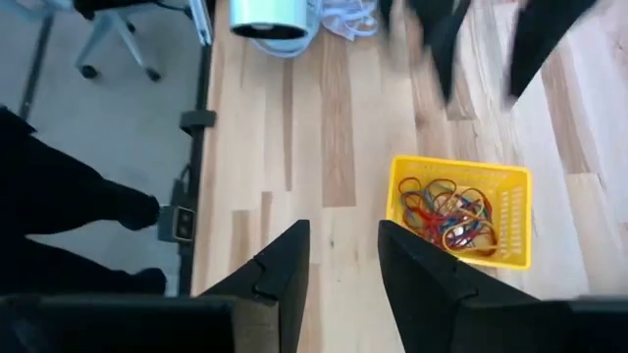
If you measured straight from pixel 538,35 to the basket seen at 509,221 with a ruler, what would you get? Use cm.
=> About 23.0 centimetres, straight-line.
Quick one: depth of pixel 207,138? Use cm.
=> The depth is 49.8 centimetres.
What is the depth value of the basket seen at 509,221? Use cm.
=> Depth: 37.2 centimetres.
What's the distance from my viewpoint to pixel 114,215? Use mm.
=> 1111 millimetres or so.
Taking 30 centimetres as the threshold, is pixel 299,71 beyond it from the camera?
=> Yes
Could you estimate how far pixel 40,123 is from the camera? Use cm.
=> Its depth is about 166.7 centimetres.
